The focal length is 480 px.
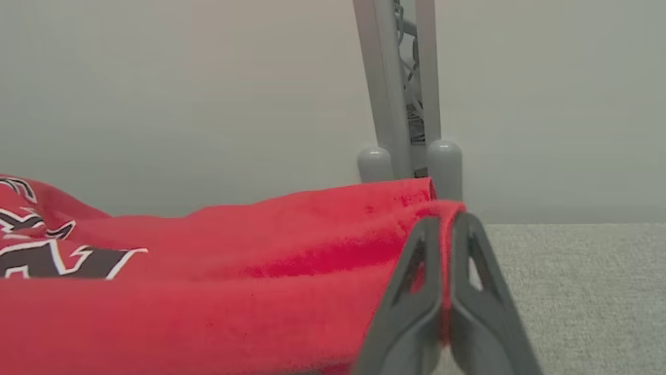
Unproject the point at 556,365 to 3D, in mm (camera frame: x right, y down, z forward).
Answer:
(82, 67, 166)

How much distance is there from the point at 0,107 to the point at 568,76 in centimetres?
60.4

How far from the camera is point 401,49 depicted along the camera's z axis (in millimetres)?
445

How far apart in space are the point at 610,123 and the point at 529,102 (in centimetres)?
8.5

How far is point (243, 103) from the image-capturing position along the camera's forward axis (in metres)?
0.53

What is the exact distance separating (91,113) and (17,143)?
0.12 metres

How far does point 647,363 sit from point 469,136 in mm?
341

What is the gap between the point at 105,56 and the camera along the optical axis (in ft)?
1.73

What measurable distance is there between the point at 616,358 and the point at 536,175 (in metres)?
0.35

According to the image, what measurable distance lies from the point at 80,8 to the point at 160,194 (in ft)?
0.73

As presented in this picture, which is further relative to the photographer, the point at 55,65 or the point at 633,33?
the point at 55,65

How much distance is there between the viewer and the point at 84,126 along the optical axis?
0.59m

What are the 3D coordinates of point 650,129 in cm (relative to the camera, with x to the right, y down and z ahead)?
(31.3, -5.9, 42.4)

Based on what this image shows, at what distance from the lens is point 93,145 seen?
61.0 centimetres

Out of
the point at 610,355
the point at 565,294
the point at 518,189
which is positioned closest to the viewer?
the point at 610,355

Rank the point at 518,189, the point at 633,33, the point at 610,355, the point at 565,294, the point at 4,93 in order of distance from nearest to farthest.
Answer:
the point at 610,355 → the point at 565,294 → the point at 633,33 → the point at 518,189 → the point at 4,93

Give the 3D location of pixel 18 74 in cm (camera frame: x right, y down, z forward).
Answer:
(-31.9, -11.7, 56.8)

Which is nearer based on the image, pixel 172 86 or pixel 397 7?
pixel 397 7

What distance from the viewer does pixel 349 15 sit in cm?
43.9

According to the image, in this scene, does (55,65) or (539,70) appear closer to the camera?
(539,70)

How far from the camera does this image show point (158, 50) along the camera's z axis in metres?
0.51

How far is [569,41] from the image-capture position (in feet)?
1.31

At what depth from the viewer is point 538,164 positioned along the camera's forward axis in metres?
0.48
